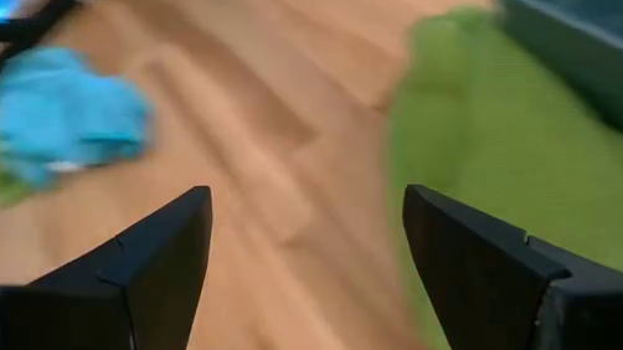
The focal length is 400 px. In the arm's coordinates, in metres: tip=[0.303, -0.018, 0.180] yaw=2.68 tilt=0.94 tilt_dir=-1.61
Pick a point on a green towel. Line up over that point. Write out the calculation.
Green towel: at (500, 140)
Going straight down, the gripper lands at: (437, 280)
Offset right in the picture ~ 0.052 m
Offset up in the picture ~ 0.061 m
Picture right, in the arm's axes = (cos(yaw), sin(yaw)) = (cos(2.68), sin(2.68)) = (-0.895, 0.445)
Picture up, in the arm's axes = (-sin(yaw), cos(yaw)) = (-0.445, -0.895)
Move = offset right * picture right + offset up * picture up = 0.052 * (-0.895, 0.445) + 0.061 * (-0.445, -0.895) = (-0.074, -0.031) m
Target = tip + move = (0.303, -0.018) + (-0.074, -0.031) = (0.229, -0.049) m
Length of the move = sqrt((-0.074)**2 + (-0.031)**2) = 0.080 m
Lined up before moving (within 0.02 m)? 0.080 >= 0.02, so no
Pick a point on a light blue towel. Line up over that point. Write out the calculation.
Light blue towel: at (67, 116)
Going straight down, the gripper lands at: (437, 280)
Offset right in the picture ~ -0.352 m
Offset up in the picture ~ 0.185 m
Picture right, in the arm's axes = (cos(yaw), sin(yaw)) = (cos(2.68), sin(2.68)) = (-0.895, 0.445)
Picture up, in the arm's axes = (-sin(yaw), cos(yaw)) = (-0.445, -0.895)
Move = offset right * picture right + offset up * picture up = -0.352 * (-0.895, 0.445) + 0.185 * (-0.445, -0.895) = (0.233, -0.322) m
Target = tip + move = (0.303, -0.018) + (0.233, -0.322) = (0.536, -0.340) m
Length of the move = sqrt(0.233**2 + (-0.322)**2) = 0.397 m
Lined up before moving (within 0.02 m)? 0.397 >= 0.02, so no
